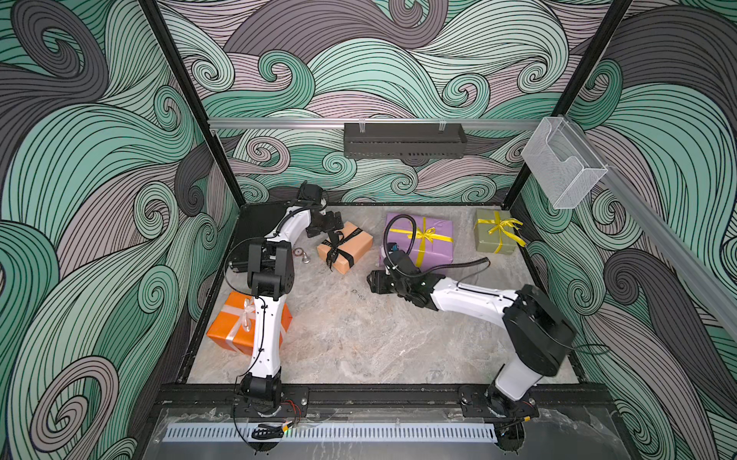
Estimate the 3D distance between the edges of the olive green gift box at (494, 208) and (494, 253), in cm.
19.0
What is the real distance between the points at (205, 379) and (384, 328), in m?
0.535
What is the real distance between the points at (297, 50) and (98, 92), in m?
0.493
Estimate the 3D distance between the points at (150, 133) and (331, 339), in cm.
76.9
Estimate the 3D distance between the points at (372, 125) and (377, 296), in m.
0.592
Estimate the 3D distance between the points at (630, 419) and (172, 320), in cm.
126.7
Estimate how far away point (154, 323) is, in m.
0.761
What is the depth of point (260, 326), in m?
0.642
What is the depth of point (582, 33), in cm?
78.1
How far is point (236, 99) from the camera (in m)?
0.926
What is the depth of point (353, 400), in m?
0.759
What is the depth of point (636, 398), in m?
0.694
